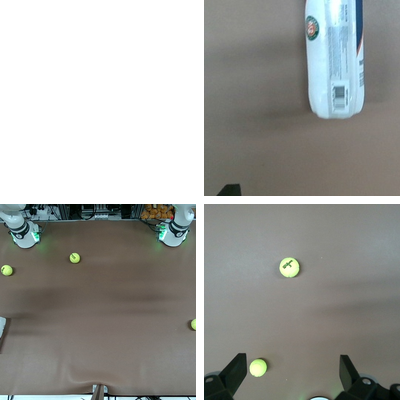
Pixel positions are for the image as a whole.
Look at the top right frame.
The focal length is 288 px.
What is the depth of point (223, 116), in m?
0.441
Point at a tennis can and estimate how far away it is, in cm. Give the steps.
Pixel: (334, 30)
Edges: (305, 31), (363, 29)
Apparent span = sqrt((363 - 305)^2 + (31 - 29)^2) = 58 px
Physical span: about 7.2 cm
Distance = focal length * physical span / apparent span = 288 * 7.2 / 58 = 35.8 cm
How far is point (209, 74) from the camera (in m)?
0.427
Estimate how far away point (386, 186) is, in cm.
46.9
